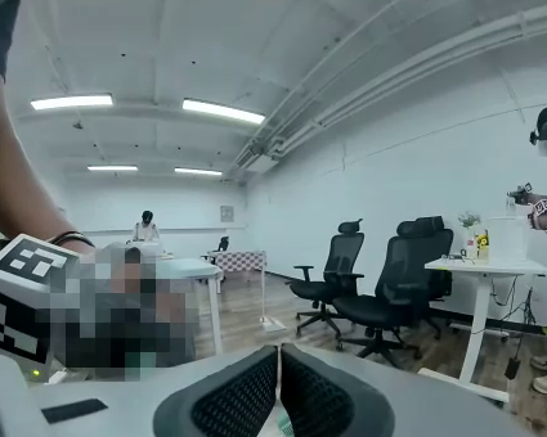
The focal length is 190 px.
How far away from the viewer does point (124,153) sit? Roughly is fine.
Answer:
The depth is 4.1 m.
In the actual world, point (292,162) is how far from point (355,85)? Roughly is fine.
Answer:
Straight line: 2.1 m.
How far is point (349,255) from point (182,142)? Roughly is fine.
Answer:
Somewhere around 4.4 m.
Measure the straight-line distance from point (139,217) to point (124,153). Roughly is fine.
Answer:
About 1.8 m apart.
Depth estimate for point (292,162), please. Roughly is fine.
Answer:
Around 4.4 m.
